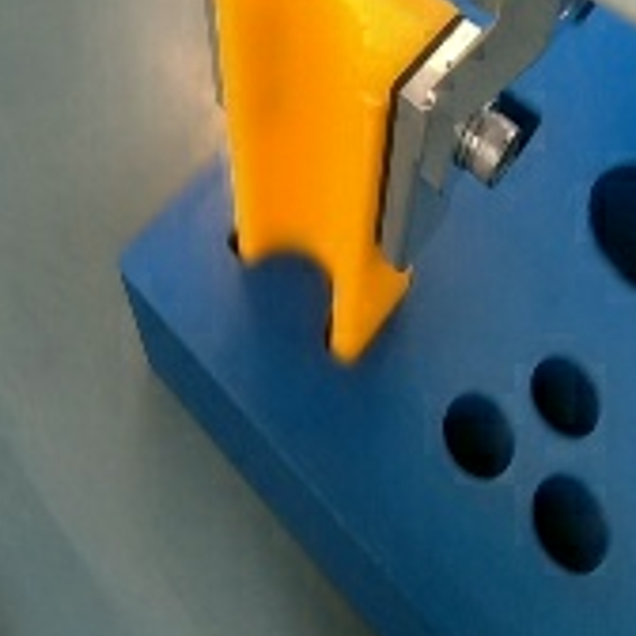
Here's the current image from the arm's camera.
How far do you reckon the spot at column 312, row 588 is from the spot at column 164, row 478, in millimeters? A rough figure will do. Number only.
55

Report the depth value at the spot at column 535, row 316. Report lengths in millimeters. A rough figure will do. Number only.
169

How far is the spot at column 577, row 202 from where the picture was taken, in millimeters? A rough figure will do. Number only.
186

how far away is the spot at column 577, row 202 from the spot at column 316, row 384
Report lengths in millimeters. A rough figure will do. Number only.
95

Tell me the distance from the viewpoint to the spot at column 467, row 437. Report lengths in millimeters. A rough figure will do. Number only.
170

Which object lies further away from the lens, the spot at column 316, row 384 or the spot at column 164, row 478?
spot at column 164, row 478

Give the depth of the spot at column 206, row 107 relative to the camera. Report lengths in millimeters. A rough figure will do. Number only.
268

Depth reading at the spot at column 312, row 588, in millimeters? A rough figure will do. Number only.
185

